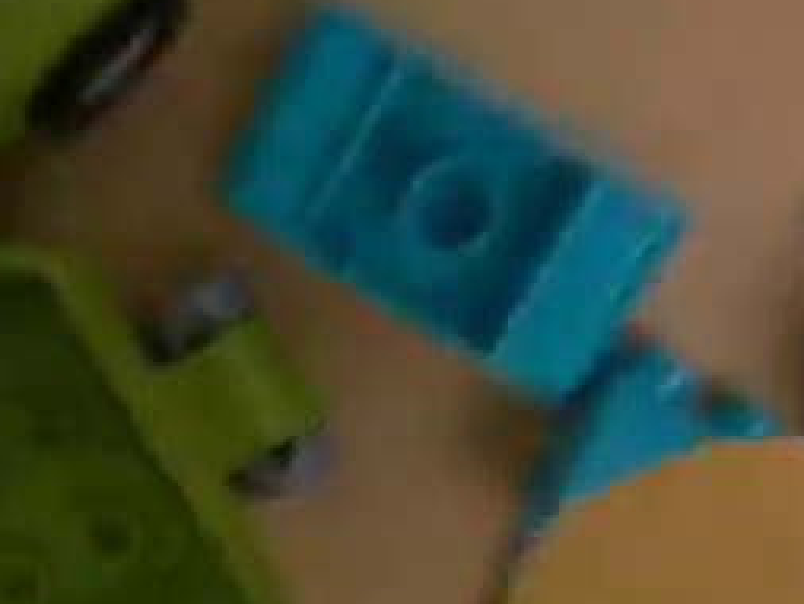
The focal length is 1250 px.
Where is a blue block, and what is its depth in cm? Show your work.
Location: (408, 179)
Edge pixels: (265, 92), (626, 313)
Apparent size = sqrt((626 - 265)**2 + (313 - 92)**2) = 423 px
Real size ~ 5.8 cm
Distance = focal length * real size / apparent size = 1250 * 5.8 / 423 = 17.1 cm
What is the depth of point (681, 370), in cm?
18.9
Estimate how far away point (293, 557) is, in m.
0.203
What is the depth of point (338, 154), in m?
0.169
